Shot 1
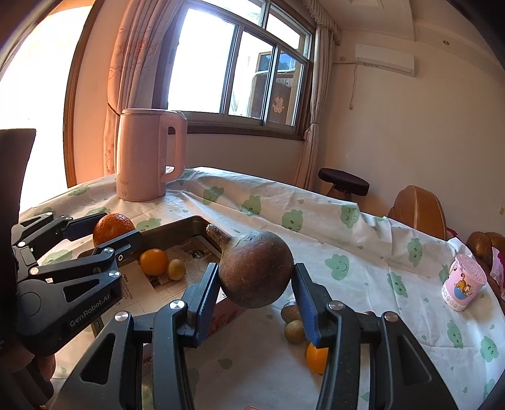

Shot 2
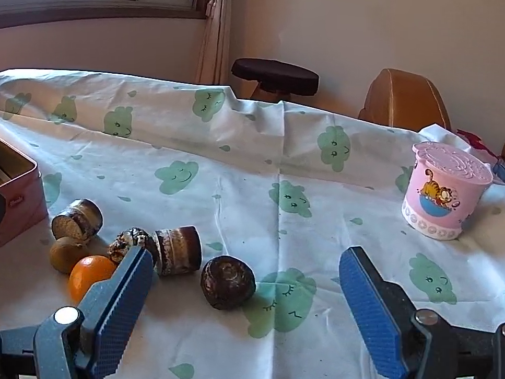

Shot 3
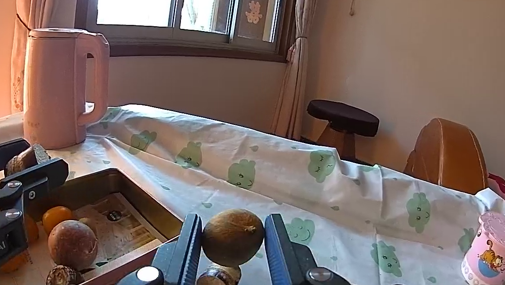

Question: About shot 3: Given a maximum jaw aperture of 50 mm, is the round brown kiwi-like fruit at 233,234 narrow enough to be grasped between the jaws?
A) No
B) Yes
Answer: B

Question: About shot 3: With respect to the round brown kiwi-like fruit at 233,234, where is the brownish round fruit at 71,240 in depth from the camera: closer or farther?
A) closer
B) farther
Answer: B

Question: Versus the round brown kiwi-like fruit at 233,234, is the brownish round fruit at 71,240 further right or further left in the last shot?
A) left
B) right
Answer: A

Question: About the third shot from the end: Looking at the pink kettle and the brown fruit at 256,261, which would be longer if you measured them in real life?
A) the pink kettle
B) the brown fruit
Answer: A

